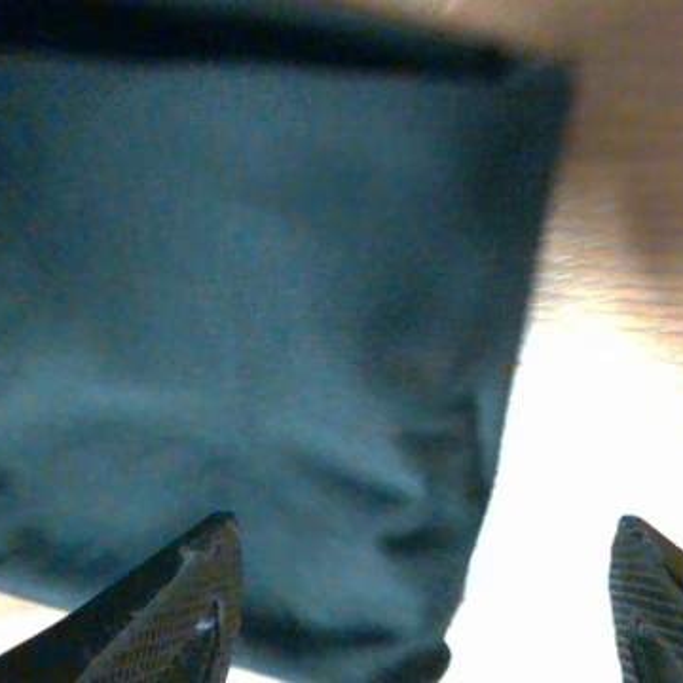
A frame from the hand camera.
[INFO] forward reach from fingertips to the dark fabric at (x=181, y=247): 75mm
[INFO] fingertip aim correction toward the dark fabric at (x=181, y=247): left by 61mm and up by 29mm
